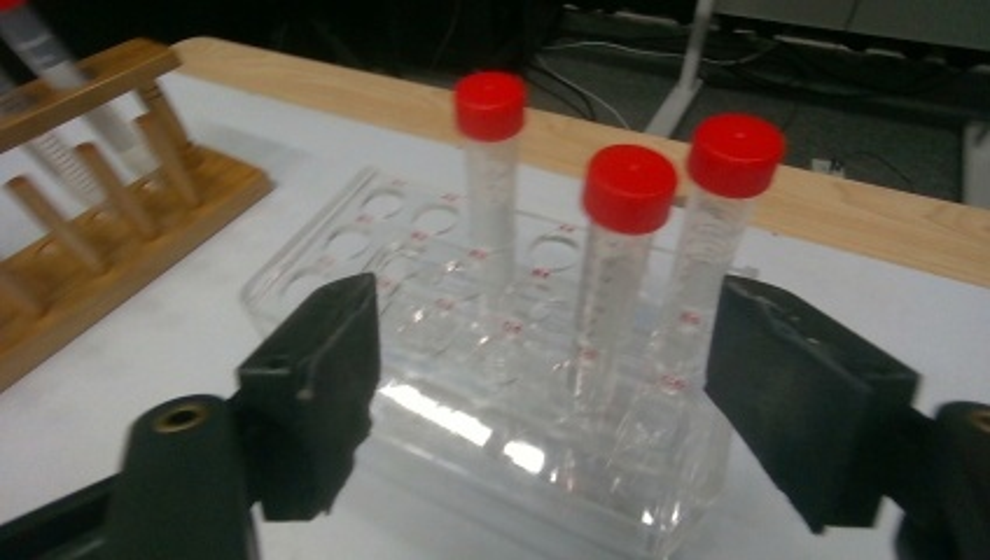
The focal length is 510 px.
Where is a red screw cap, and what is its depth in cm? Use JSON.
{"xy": [489, 92], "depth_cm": 14.1}
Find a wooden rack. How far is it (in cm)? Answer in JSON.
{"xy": [73, 274], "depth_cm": 26.0}
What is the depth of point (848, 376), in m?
0.064
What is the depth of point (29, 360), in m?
0.237
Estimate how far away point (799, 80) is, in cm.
157.8
